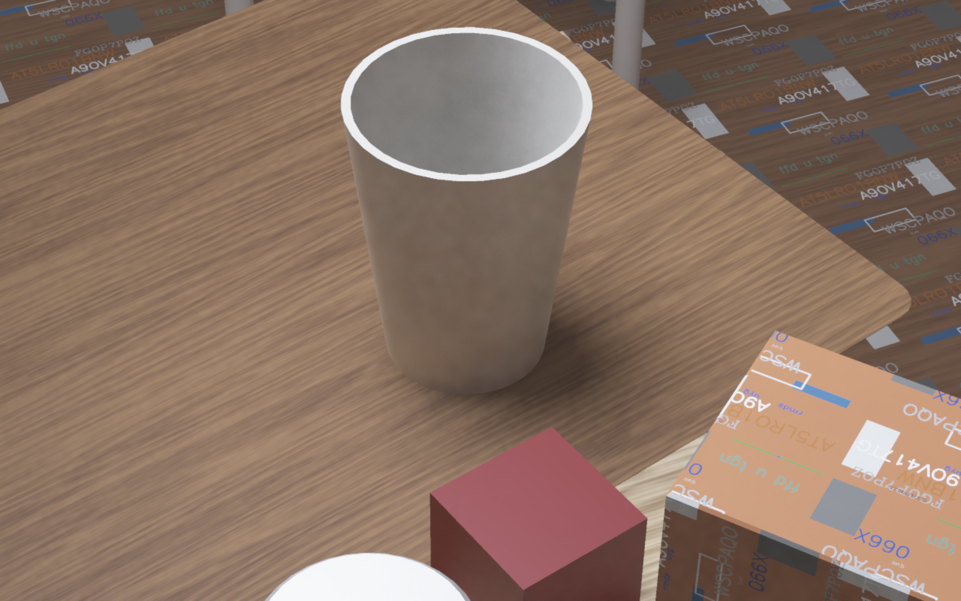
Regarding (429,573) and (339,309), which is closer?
(429,573)

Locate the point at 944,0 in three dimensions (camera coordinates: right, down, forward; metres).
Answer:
(0.547, -0.354, 2.492)

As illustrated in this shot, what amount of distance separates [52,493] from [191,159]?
0.178 metres

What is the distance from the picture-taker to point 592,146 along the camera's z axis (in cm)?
83.8

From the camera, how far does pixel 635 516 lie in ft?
2.078

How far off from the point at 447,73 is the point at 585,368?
4.54 inches

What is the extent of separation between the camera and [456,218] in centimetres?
66.8

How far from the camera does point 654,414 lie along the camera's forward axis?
730 mm

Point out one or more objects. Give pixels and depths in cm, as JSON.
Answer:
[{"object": "cup", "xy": [465, 231], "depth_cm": 67.3}]

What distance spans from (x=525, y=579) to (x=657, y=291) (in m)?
0.188

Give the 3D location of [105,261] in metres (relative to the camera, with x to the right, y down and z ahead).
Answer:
(-0.139, -0.015, 0.786)

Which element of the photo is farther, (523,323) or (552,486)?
(523,323)

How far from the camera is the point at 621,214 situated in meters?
0.808

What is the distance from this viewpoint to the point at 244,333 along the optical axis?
0.758 m

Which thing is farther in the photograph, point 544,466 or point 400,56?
point 400,56

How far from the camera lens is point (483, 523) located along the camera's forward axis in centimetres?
63.1

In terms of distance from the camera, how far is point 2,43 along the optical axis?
241.4cm

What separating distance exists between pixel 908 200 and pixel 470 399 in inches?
61.49
